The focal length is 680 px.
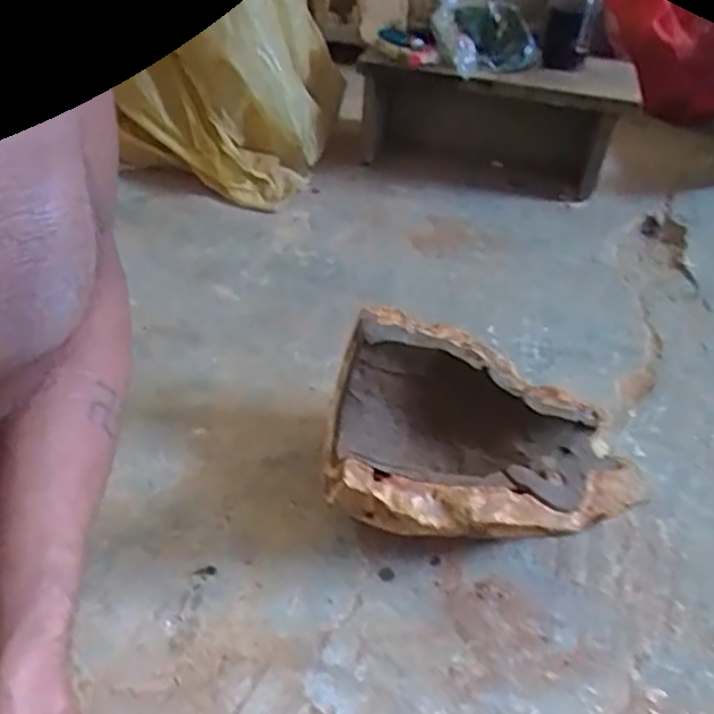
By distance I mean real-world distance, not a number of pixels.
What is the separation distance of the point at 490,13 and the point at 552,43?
5.95 inches

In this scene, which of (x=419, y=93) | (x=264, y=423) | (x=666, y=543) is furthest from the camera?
(x=419, y=93)

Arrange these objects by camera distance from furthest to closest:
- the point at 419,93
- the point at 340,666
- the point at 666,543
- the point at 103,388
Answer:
the point at 419,93 → the point at 666,543 → the point at 340,666 → the point at 103,388

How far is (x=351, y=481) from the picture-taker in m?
0.446

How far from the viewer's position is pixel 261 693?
431mm

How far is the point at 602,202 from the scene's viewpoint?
993mm

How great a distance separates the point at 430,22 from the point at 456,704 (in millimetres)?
888

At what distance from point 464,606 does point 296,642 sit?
12.1 cm

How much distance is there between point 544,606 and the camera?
48.7 centimetres

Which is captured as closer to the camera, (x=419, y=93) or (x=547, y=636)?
(x=547, y=636)

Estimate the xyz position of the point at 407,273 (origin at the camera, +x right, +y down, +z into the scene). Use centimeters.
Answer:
(5.9, -9.7, 80.0)

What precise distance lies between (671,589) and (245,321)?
0.475 meters

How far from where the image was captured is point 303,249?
0.839 metres

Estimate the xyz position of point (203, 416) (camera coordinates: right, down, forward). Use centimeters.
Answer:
(-14.0, 5.4, 62.5)

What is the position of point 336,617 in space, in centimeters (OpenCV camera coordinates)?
(-1.4, 17.8, 47.0)

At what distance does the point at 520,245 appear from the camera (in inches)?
34.72

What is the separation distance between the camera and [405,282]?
790 mm

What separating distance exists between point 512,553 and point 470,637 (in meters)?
0.080

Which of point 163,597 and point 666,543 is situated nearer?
point 163,597

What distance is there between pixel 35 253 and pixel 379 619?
36.9cm

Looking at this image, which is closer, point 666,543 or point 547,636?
point 547,636

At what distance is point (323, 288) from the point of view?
2.557ft

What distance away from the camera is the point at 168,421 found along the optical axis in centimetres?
61.6
